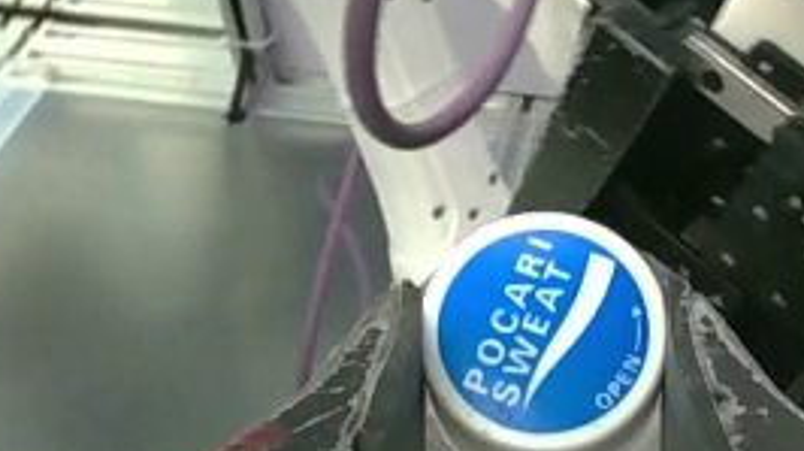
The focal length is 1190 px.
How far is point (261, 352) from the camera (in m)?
0.766
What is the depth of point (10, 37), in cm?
100.6
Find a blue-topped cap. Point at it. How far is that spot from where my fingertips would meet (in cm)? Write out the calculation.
Where the fingertips would meet: at (553, 322), depth ≈ 14.9 cm
Blue-topped cap: at (545, 304), depth ≈ 14.0 cm
Forward = object depth − fingertip depth = 14.0 − 14.9 = -0.9 cm
Right of the fingertips ≈ -0.1 cm
Down from the fingertips ≈ -0.3 cm
Distance = √(forward² + right² + down²) = √((-0.9)² + (-0.1)² + (-0.3)²) = 1.0 cm
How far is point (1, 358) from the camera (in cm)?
75.8
